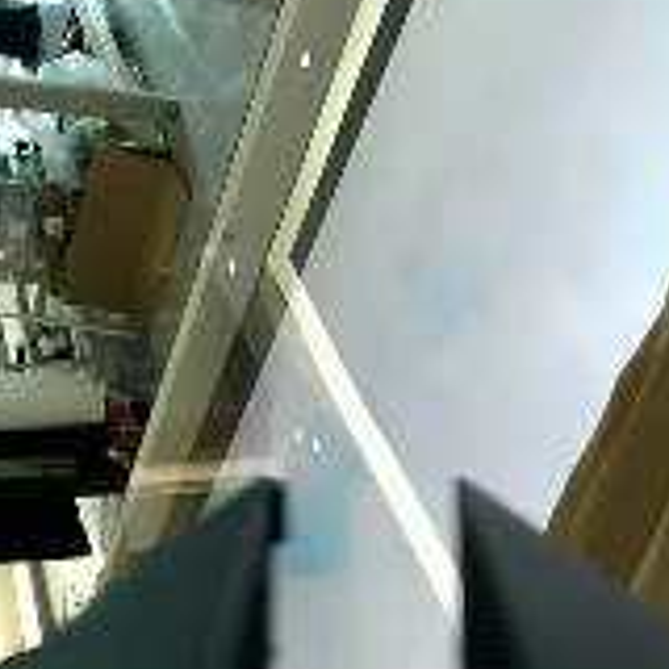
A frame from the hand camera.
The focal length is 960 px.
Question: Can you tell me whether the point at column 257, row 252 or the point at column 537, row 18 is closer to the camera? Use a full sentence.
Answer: Comparing the point at column 257, row 252 with the point at column 537, row 18, the nearer to the camera is the point at column 537, row 18.

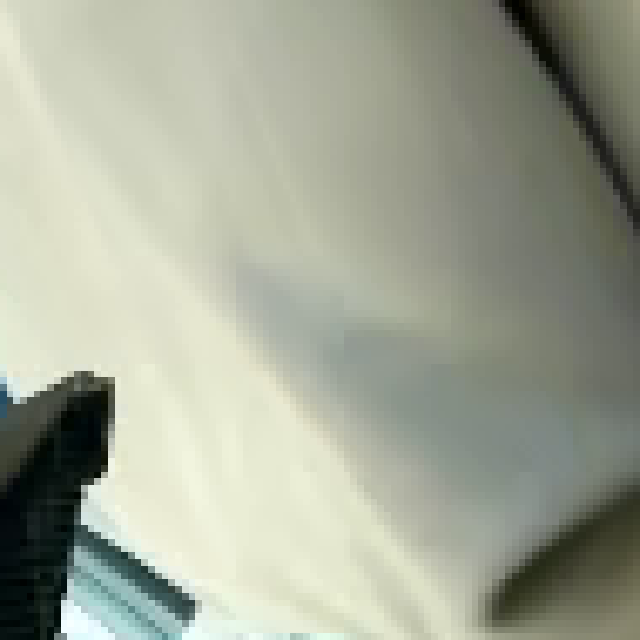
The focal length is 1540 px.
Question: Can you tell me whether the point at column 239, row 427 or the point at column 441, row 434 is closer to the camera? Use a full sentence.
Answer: Comparing the point at column 239, row 427 with the point at column 441, row 434, the nearer to the camera is the point at column 441, row 434.

